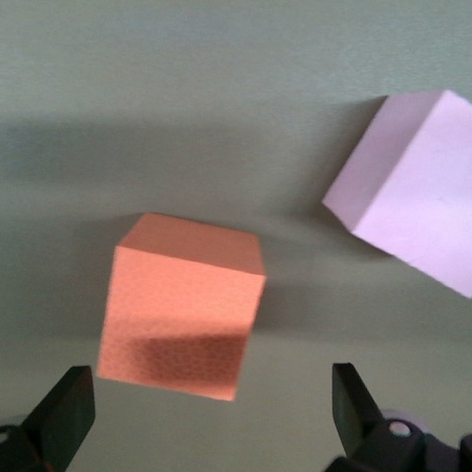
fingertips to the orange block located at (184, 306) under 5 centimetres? yes
